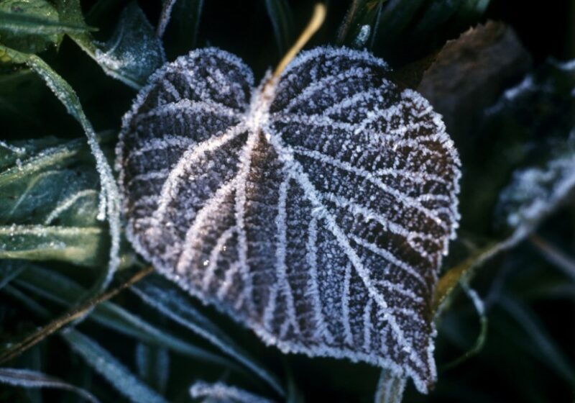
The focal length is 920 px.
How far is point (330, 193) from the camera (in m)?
0.155
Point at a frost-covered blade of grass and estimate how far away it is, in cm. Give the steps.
Pixel: (112, 314)
Edge pixels: (21, 275), (239, 368)
Size in pixels = √((239 − 21)² + (368 − 275)²) = 237 px
Real size ≈ 4.5 cm
Distance = focal length × real size / size in pixels = 920 × 4.5 / 237 = 17.5 cm
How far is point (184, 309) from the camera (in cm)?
17.6
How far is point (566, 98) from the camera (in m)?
0.180
